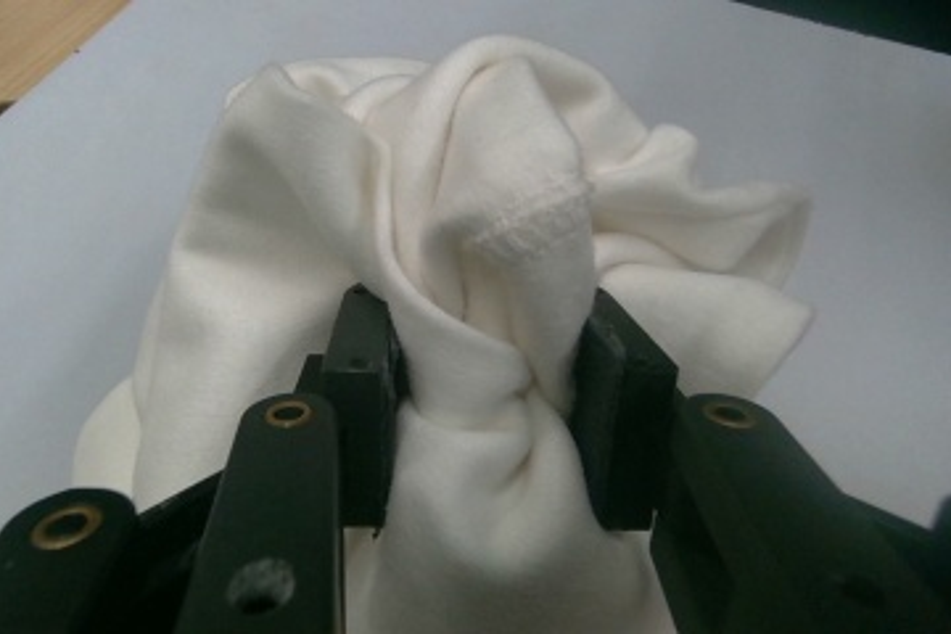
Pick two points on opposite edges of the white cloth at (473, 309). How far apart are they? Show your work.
True size: about 8.8 cm
Edges: (349, 584), (584, 64)
Size in the image = sqrt((584 - 349)^2 + (584 - 64)^2) = 571 px
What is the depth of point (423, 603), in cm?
7.9
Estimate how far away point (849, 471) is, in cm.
19.7
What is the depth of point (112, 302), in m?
0.217
